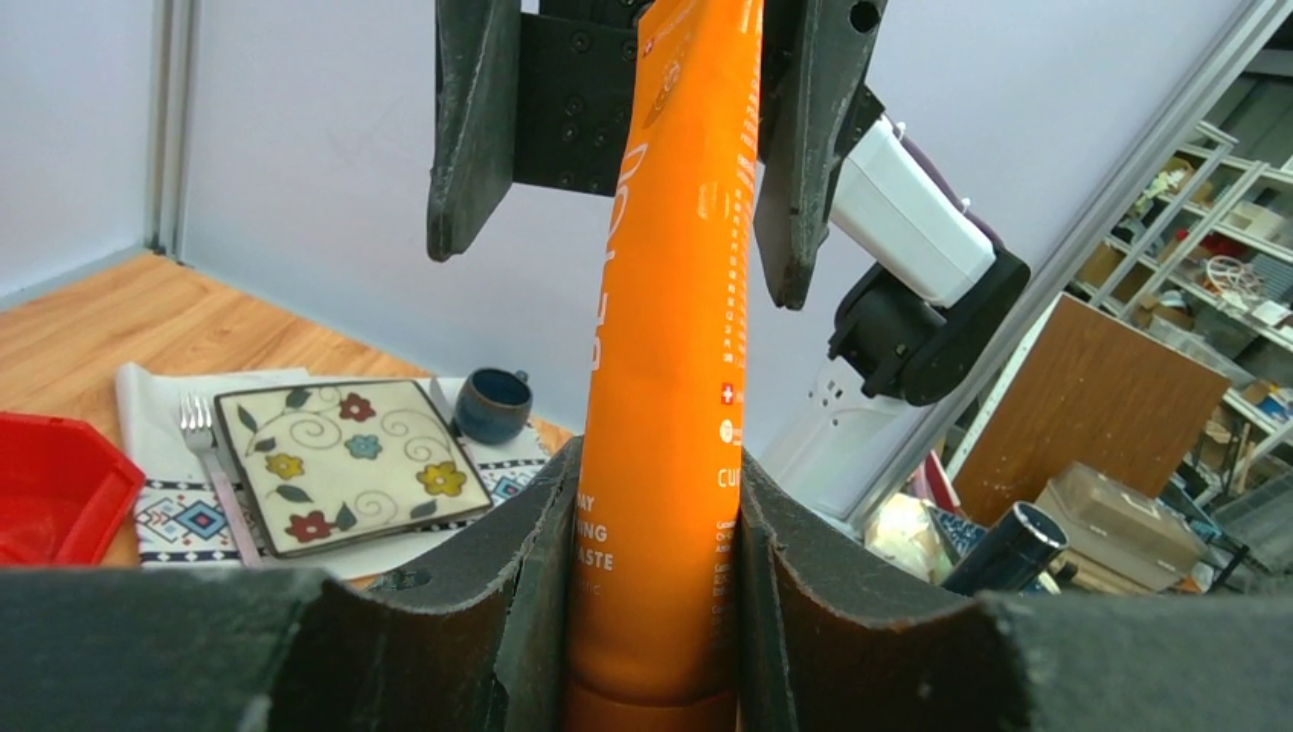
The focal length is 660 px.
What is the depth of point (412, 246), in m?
0.840
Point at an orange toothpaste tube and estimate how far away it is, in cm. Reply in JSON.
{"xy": [653, 580], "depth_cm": 9.3}
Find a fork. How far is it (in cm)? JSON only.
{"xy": [195, 407], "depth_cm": 63.0}
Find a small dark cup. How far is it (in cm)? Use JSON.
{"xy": [496, 400], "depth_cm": 79.4}
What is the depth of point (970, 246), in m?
0.427
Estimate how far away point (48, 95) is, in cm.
62.9
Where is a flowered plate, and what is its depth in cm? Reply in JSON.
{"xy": [357, 471], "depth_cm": 64.9}
